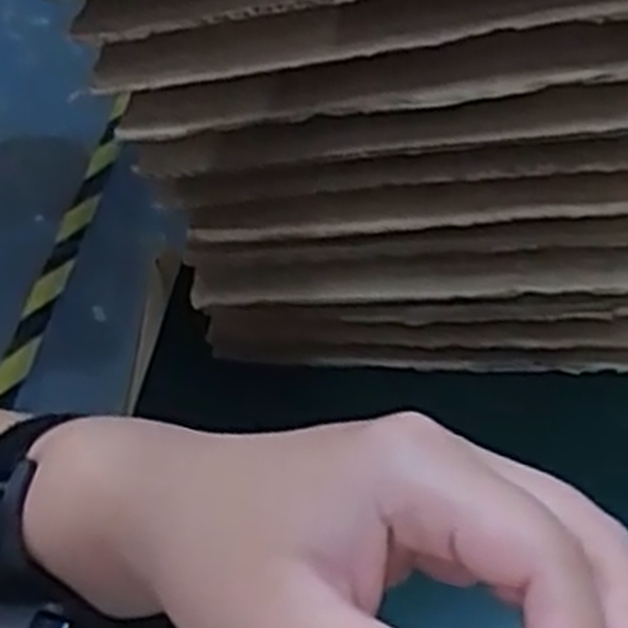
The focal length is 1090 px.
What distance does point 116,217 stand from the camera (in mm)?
1685

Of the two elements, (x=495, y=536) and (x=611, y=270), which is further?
(x=611, y=270)

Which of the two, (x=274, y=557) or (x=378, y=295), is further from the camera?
(x=378, y=295)

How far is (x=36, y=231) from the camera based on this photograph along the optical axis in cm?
171.4

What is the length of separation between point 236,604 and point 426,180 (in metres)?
0.183

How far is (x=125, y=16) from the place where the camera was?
336mm

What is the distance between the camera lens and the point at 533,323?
1.402 ft

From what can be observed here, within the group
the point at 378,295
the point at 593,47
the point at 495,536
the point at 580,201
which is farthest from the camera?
the point at 378,295

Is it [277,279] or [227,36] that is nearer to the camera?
[227,36]

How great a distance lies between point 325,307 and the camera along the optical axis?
0.439 metres

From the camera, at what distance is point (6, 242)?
1.714 m

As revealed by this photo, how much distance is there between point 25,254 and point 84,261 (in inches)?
3.84

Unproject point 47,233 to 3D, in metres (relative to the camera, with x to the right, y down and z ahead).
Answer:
(-0.409, -0.122, 1.709)

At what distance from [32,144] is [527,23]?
1645mm

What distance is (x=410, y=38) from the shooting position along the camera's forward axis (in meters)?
0.335

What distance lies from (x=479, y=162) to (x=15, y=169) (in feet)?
5.041

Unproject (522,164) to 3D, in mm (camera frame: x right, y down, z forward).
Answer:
(70, -50, 365)

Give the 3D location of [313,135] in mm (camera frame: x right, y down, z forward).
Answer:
(0, -59, 365)

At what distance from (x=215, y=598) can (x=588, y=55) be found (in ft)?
0.647

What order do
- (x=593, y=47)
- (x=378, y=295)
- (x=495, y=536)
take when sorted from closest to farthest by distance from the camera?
1. (x=495, y=536)
2. (x=593, y=47)
3. (x=378, y=295)

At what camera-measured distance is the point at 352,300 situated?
16.89 inches

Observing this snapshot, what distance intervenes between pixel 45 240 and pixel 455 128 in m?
1.432

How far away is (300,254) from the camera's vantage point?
0.417m
